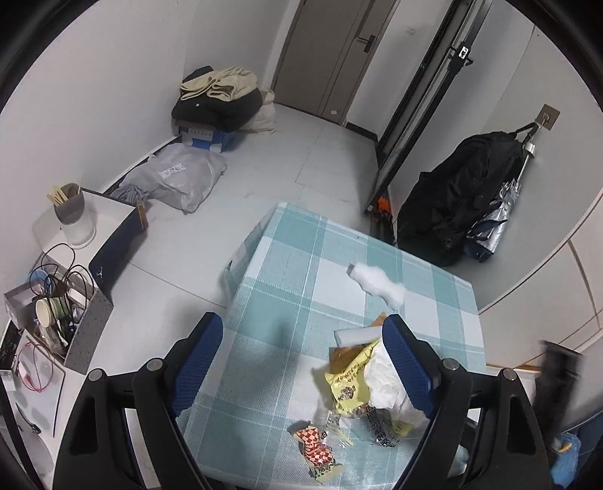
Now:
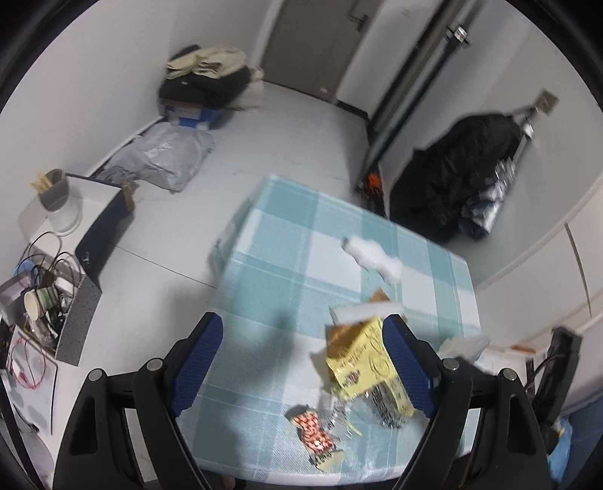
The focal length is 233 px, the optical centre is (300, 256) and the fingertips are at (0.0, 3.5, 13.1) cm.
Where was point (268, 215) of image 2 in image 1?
[277, 242]
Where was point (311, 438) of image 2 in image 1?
[311, 451]
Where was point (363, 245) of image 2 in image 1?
[368, 271]
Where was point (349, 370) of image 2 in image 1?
[344, 385]
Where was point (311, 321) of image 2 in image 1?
[316, 343]
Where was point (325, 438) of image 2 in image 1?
[325, 452]
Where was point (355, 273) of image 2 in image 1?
[359, 298]
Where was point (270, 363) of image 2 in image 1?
[275, 381]
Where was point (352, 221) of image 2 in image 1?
[357, 247]
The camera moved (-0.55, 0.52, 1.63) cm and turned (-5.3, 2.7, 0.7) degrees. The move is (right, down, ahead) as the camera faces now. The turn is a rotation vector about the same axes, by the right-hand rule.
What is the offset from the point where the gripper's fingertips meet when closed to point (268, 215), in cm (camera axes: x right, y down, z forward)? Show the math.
Same point in image 1: (277, 242)
Lens distortion: small
Corrected for the turn = (277, 242) rotated by (5.3, -2.7, -0.7) degrees = (265, 220)
Shift in y = 220 - 215 = 5 px, too small to triangulate
Depth ≈ 28.9 cm
Right of the camera ≈ -4.1 cm
Down from the camera ≈ -5.2 cm
Offset = (right, down, depth) - fingertips = (-4.1, -5.2, 28.9) - (0.0, 3.5, 13.1) = (-4.1, -8.7, 15.8) cm
Would closing now pinch that exact spot? no
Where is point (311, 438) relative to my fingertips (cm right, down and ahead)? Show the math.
Same point in image 1: (311, 451)
Lens distortion: too large to triangulate
Depth ≈ 16.0 cm
Right of the camera ≈ 1.0 cm
Down from the camera ≈ 16.1 cm
Offset = (right, down, depth) - fingertips = (1.0, 16.1, 16.0) - (0.0, 3.5, 13.1) = (1.0, 12.6, 2.9) cm
Would closing now pinch that exact spot? no
